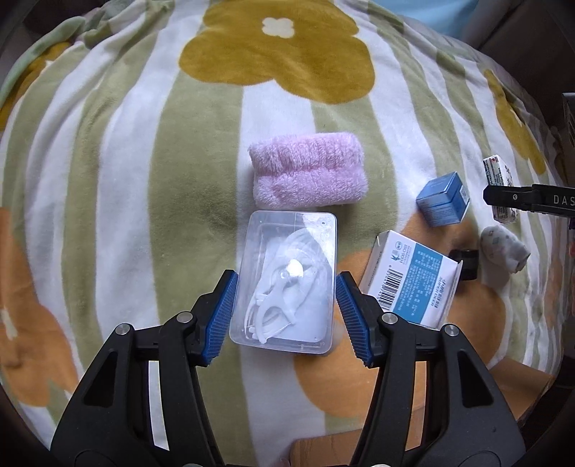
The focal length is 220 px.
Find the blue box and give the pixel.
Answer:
(444,203)

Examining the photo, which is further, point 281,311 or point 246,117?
point 246,117

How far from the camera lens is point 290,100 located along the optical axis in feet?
0.596

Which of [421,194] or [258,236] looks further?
[421,194]

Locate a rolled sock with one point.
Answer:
(503, 248)

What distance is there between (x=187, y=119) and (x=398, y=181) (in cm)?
19.8

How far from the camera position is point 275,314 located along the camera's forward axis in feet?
0.357

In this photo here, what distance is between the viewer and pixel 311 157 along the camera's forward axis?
0.140 m

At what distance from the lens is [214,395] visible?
0.138 meters

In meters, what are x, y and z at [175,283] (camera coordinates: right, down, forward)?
(-0.084, 0.042, 0.153)

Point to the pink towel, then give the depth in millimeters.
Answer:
[307,169], 142 millimeters

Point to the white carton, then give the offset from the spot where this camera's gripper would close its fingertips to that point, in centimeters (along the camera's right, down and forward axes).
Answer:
(413, 284), offset (10.1, 0.9, 1.8)

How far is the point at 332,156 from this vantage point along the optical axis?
140 mm

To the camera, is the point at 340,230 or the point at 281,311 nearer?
the point at 281,311

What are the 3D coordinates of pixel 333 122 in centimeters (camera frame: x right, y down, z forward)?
(4.4, -9.7, 18.1)

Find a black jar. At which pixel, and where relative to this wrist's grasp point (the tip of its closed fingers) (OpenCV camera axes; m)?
(465, 264), offset (0.177, 0.000, 0.030)

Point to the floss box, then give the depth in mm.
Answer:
[286,280], 114 mm

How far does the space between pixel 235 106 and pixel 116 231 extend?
0.154 meters

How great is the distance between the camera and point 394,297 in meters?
0.146

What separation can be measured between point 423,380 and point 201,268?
0.235m

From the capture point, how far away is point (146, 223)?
156mm

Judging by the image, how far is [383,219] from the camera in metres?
0.171

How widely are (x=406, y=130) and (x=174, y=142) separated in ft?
0.730
